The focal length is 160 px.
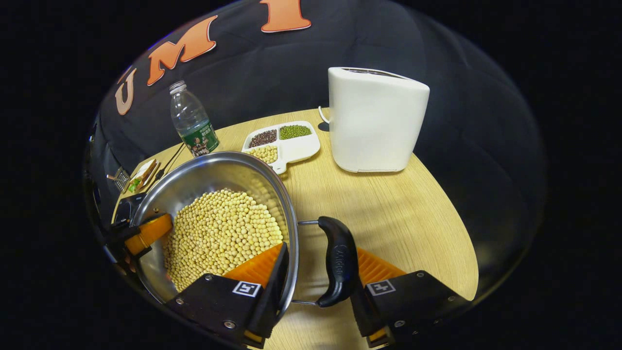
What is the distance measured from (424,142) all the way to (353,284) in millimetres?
693

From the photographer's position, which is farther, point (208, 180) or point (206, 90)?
point (206, 90)

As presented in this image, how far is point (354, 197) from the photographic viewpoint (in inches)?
7.68

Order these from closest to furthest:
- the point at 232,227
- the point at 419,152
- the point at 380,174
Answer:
the point at 232,227
the point at 380,174
the point at 419,152

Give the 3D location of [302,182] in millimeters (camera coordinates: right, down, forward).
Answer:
(-15, 6, 225)

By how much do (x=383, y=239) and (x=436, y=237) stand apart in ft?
0.247

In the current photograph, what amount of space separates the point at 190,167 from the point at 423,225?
0.334 metres

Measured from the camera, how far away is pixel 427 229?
0.143m

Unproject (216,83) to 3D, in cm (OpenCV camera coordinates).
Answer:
(-33.2, -37.5, 36.3)

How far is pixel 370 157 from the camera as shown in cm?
19.3

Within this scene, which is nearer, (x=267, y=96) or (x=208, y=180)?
(x=208, y=180)

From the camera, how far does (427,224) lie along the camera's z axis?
0.484 ft

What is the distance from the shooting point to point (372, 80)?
120 millimetres

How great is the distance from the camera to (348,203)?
0.619ft

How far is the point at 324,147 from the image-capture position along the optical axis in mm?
290

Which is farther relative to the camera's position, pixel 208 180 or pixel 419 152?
pixel 419 152

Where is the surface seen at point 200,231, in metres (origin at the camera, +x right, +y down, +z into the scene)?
(-0.151, 0.081, 0.158)

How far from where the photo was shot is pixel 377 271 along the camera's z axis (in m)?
0.080

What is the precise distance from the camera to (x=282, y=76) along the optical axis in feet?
1.319

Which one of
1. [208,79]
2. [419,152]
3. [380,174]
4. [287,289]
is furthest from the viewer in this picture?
[419,152]

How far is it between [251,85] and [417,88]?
0.500 meters

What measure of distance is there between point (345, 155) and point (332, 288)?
0.569 feet

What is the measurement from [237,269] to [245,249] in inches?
2.76
